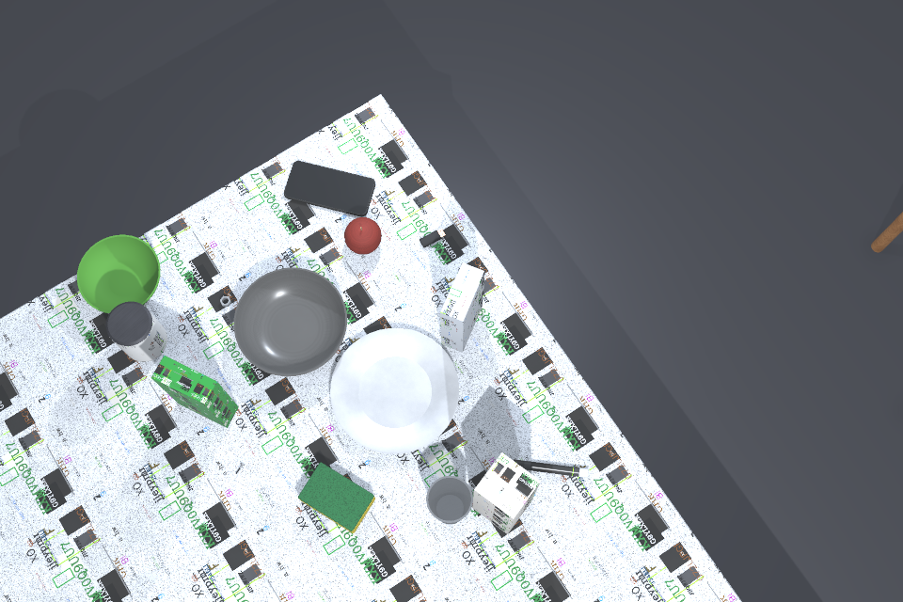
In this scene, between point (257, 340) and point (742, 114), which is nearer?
point (257, 340)

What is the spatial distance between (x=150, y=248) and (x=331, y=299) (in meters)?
0.318

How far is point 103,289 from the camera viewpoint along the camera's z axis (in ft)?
6.543

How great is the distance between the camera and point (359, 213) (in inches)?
79.88

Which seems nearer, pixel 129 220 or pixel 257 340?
pixel 257 340

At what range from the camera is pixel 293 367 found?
1940mm

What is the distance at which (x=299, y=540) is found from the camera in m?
1.873

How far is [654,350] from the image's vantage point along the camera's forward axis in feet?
8.497

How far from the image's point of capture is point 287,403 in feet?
6.360

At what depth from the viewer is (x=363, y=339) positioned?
1.952m

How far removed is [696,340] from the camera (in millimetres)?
2596

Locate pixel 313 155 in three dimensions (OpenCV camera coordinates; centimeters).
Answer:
(-24.3, -25.6, 207.1)

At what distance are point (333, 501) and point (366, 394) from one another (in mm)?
189

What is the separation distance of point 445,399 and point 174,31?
1.381 meters

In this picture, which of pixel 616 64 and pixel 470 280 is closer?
pixel 470 280

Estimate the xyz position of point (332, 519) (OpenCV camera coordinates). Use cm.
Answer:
(-18.7, 34.4, 184.7)

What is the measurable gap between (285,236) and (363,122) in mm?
251
